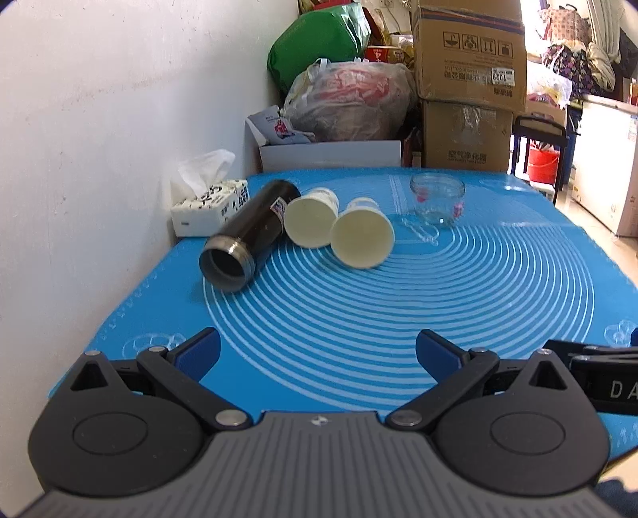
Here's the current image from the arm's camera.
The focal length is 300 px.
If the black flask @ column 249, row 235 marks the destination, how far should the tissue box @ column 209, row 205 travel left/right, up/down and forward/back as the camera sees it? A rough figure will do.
Right by 9cm / down by 5cm / back by 10cm
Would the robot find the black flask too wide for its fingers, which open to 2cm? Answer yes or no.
Yes
